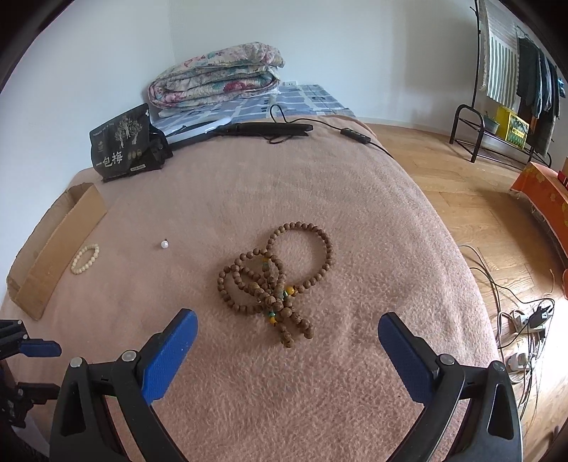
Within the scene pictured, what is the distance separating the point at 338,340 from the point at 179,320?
111mm

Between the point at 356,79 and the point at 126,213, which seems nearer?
the point at 126,213

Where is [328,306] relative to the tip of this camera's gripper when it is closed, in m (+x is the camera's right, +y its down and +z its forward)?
(0.033, 0.011, 0.039)

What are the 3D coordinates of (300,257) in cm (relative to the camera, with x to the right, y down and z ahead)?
(1.4, 1.0, 20.3)

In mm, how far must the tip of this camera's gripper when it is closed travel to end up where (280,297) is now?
23

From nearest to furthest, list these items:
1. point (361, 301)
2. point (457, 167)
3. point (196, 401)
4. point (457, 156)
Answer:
point (196, 401) < point (361, 301) < point (457, 167) < point (457, 156)

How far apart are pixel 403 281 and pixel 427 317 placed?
4.0 centimetres

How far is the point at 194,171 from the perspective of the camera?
0.35 metres

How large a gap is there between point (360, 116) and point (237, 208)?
164.2 cm

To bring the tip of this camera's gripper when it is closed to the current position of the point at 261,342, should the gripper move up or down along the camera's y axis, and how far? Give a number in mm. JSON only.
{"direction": "down", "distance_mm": 35}

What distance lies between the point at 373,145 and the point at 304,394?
43.0cm

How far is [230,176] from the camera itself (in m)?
0.32

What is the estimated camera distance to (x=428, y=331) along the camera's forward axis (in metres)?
0.14

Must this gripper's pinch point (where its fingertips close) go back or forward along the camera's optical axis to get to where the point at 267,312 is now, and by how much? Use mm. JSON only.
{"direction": "forward", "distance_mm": 38}

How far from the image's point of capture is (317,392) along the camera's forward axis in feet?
0.41

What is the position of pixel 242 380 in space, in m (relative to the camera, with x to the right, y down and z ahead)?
(-0.031, 0.095, 0.134)

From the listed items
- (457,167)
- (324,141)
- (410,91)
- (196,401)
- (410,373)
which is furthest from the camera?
(410,91)

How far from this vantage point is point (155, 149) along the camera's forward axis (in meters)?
0.37

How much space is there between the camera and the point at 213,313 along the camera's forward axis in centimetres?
17.1

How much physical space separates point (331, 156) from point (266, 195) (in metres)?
0.15

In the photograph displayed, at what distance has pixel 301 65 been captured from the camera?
3.737ft

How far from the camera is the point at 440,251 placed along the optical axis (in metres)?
0.19

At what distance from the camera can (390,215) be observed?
0.23 meters

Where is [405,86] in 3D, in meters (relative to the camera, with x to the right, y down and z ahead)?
(0.936, -1.243, 1.157)

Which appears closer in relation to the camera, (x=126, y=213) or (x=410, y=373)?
(x=410, y=373)

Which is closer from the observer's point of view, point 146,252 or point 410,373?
point 410,373

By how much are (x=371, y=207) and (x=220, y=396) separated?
245 millimetres
